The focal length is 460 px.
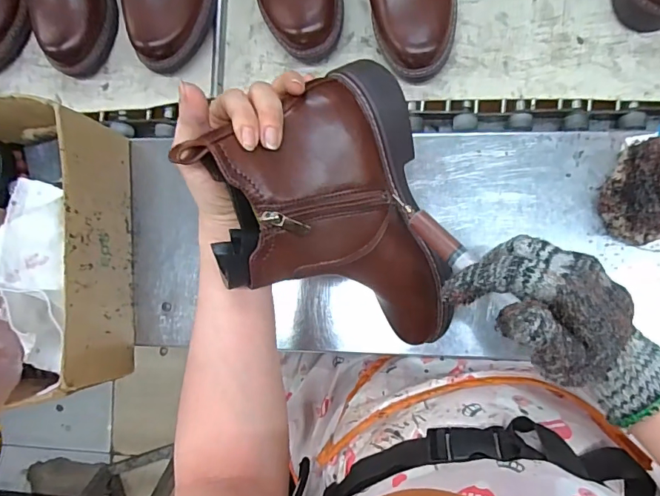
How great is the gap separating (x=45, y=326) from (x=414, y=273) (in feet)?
1.168

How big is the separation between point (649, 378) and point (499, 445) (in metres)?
0.109

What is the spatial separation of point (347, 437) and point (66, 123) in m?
0.375

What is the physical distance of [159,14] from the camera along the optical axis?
0.557 meters

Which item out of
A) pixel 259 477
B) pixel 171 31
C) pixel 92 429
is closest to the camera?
pixel 259 477

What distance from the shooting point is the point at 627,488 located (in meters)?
0.306

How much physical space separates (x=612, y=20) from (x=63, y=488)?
5.295ft

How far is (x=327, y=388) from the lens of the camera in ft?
1.622

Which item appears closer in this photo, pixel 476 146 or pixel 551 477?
pixel 551 477

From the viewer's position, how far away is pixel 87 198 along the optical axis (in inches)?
18.44

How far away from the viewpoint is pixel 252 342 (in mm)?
351

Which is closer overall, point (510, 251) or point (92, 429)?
point (510, 251)

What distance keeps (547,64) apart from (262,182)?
1.197ft

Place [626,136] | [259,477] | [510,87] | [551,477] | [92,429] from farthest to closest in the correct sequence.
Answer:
[92,429] → [510,87] → [626,136] → [259,477] → [551,477]

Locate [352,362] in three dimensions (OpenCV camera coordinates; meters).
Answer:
(0.026, 0.126, 0.500)

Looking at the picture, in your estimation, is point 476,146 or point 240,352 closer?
point 240,352

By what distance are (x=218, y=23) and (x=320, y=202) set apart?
0.354 meters

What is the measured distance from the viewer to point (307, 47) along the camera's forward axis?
527 mm

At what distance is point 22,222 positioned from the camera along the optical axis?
453 millimetres

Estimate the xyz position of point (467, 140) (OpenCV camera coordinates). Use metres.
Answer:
(0.143, -0.109, 0.478)

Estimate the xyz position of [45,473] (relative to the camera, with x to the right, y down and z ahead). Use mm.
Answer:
(-794, 638, 1332)

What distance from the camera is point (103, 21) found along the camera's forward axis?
1.925 feet

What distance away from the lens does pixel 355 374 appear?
500 mm
